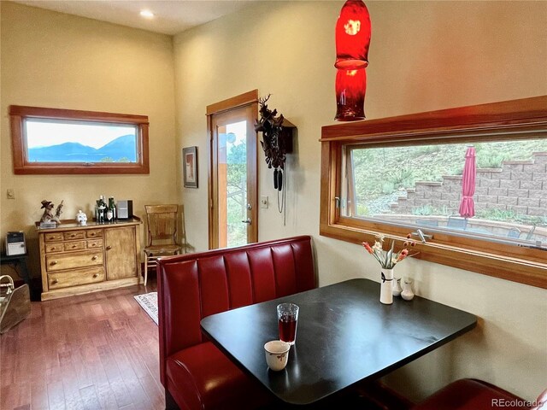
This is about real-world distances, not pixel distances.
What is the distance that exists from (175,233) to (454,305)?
3.73 meters

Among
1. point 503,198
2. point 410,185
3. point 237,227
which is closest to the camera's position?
point 503,198

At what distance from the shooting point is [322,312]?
1.75 meters

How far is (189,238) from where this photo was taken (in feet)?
15.4

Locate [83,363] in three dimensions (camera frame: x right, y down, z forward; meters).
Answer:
(-1.42, 1.18, 2.61)

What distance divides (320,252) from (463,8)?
1722mm

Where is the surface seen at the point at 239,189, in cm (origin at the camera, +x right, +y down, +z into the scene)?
(-35, -16, 363)

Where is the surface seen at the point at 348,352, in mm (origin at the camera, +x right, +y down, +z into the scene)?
(294, 579, 1377)

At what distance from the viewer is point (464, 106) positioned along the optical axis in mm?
1744

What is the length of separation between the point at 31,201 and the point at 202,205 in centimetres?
195

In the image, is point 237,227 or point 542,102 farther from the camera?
point 237,227

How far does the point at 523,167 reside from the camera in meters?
1.67

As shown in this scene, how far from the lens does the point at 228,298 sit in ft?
7.02

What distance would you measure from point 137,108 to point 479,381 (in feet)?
14.8

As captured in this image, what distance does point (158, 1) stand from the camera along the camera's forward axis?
11.6ft

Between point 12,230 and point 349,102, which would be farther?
point 12,230

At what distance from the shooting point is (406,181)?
2195mm

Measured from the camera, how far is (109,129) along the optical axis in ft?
14.7

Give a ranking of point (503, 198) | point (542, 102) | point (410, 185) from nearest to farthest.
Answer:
point (542, 102), point (503, 198), point (410, 185)

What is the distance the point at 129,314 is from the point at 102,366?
94 centimetres

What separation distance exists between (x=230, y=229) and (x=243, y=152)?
87cm

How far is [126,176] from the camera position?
4.58 meters

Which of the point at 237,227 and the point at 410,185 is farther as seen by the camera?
the point at 237,227
